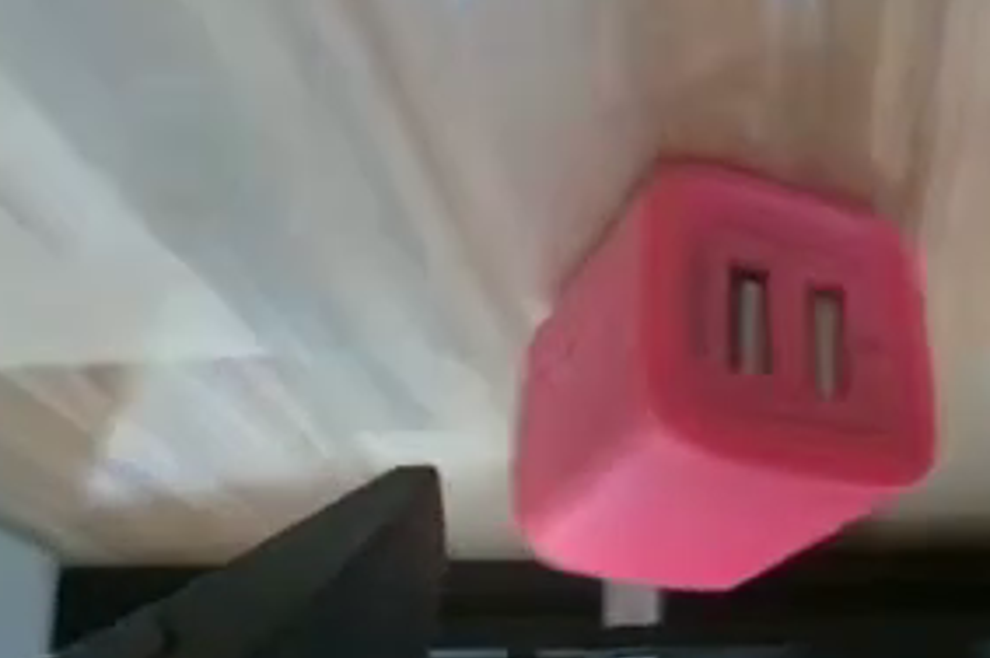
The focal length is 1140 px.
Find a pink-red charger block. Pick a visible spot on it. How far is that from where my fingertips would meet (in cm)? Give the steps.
Where the fingertips would meet: pixel (760, 514), depth ≈ 11.0 cm
Pink-red charger block: pixel (729, 376), depth ≈ 10.8 cm
Forward = object depth - fingertip depth = 10.8 - 11.0 = -0.2 cm
Right of the fingertips ≈ -0.3 cm
Down from the fingertips ≈ -1.3 cm
Straight-line distance = sqrt(forward^2 + right^2 + down^2) = sqrt((-0.2)^2 + (-0.3)^2 + (-1.3)^2) = 1.3 cm
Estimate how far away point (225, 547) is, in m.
0.255
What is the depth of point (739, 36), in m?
0.100
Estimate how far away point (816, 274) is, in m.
0.115
